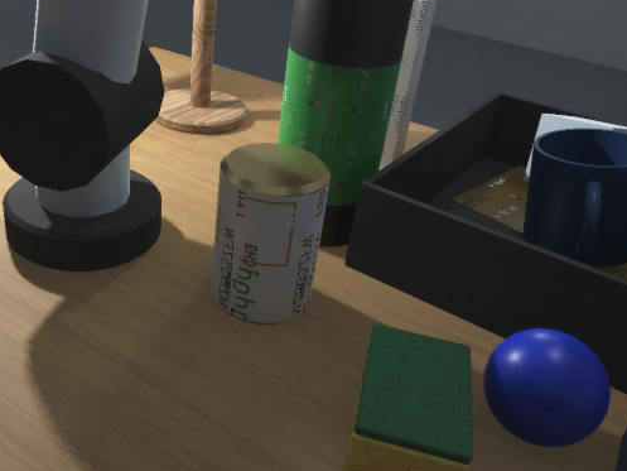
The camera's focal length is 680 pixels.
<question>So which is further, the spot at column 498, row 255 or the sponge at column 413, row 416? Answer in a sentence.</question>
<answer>Depth comparison of the spot at column 498, row 255 and the sponge at column 413, row 416: the farther is the spot at column 498, row 255.</answer>
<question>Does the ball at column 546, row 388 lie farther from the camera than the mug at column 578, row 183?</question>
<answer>No.</answer>
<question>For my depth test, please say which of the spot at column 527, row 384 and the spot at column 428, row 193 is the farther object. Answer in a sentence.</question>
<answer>Seen from the camera, of the spot at column 527, row 384 and the spot at column 428, row 193 the further one is the spot at column 428, row 193.</answer>
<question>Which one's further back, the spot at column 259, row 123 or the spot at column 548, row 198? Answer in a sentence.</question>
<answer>In this photo, of the spot at column 259, row 123 and the spot at column 548, row 198, the more distant one is the spot at column 259, row 123.</answer>
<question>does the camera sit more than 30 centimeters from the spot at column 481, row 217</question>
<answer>Yes.</answer>
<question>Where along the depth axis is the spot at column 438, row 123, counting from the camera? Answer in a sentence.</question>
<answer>The image puts the spot at column 438, row 123 at a depth of 285.1 centimeters.</answer>
